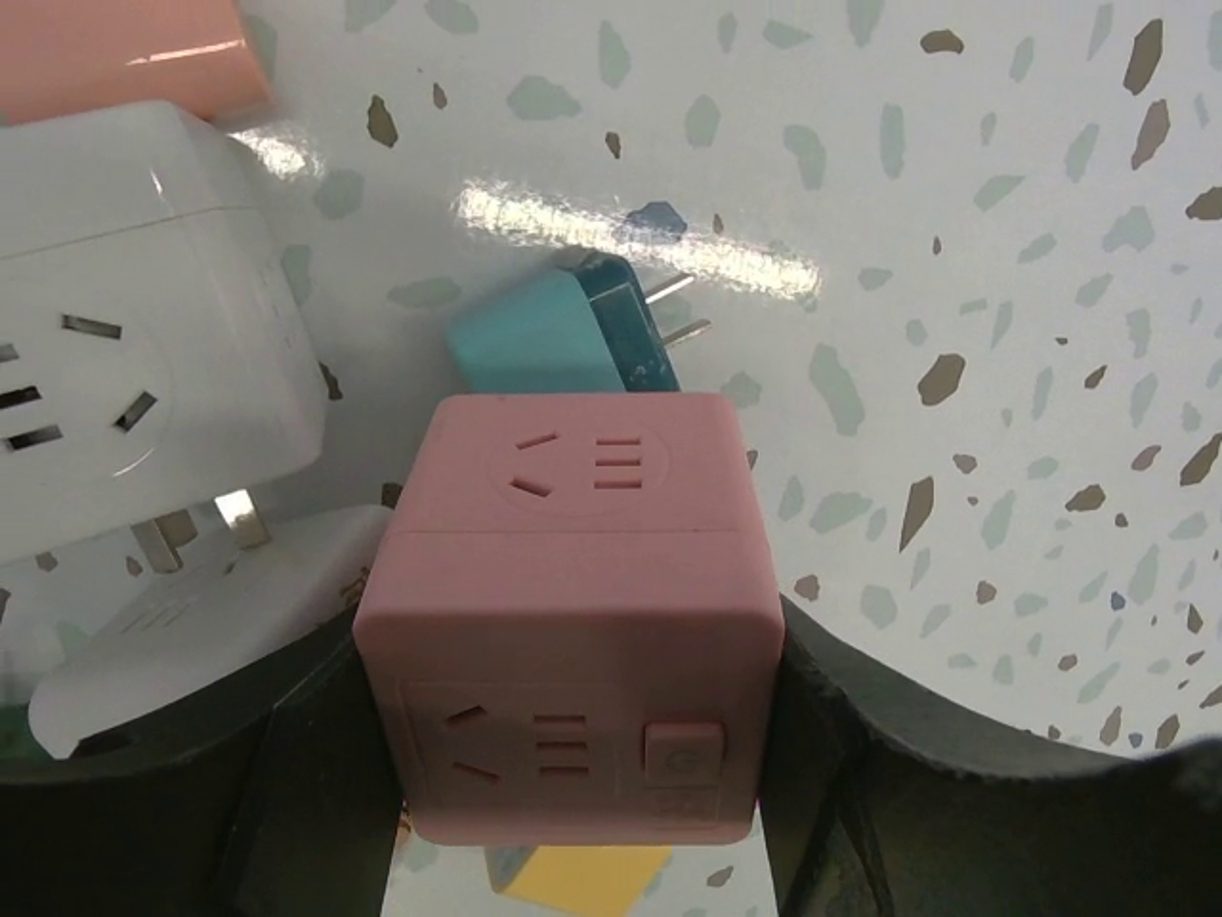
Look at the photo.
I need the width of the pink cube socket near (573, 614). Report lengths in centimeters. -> 5.7 cm wide.
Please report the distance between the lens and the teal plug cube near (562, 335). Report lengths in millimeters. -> 165 mm.
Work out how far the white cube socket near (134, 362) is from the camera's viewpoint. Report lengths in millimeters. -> Roughly 111 mm from the viewpoint.
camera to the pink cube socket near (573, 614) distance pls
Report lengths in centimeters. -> I'd estimate 9.8 cm.
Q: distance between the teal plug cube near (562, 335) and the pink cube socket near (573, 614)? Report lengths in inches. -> roughly 3.3 in
